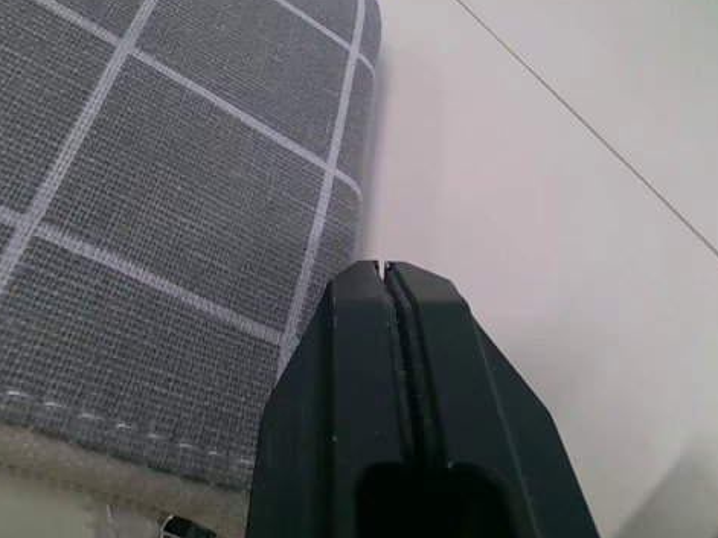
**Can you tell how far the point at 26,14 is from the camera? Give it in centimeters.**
about 9.8 centimeters

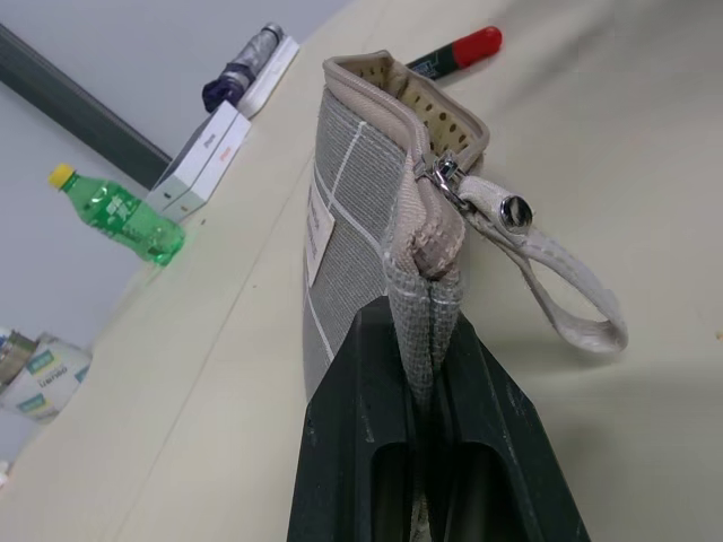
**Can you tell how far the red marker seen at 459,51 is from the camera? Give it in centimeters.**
about 29.3 centimeters

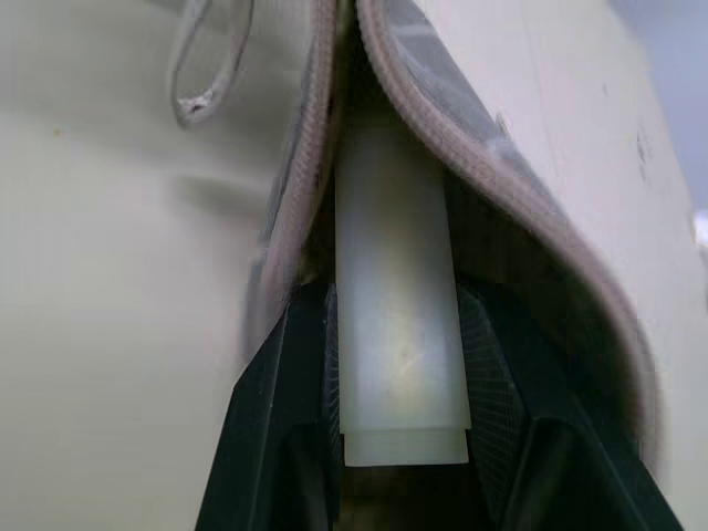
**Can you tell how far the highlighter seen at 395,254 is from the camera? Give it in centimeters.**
about 8.0 centimeters

